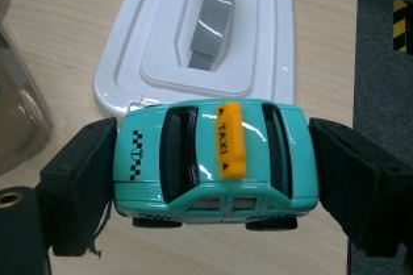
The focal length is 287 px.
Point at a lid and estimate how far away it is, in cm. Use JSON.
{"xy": [205, 32], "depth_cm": 23.9}
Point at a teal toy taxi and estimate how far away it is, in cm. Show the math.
Pixel: (215, 159)
Edge pixels: (113, 161), (315, 161)
Size in the image = 315 − 113 = 202 px
Real size ≈ 5.9 cm
Depth = focal length × real size / size in the image = 287 × 5.9 / 202 = 8.4 cm
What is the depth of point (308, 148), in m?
0.085
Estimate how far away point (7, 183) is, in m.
0.202
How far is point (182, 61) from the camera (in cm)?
25.3
